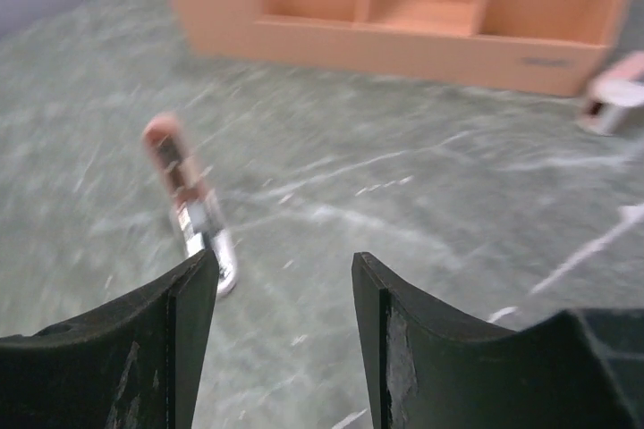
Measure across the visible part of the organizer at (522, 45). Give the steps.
Actual size ≈ 32.0 cm
Edge pixels: (193, 47), (612, 47)
Size in pixels = 612 − 193 = 419 px
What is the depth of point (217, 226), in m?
0.262
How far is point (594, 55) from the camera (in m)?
0.249
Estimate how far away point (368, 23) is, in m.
0.308
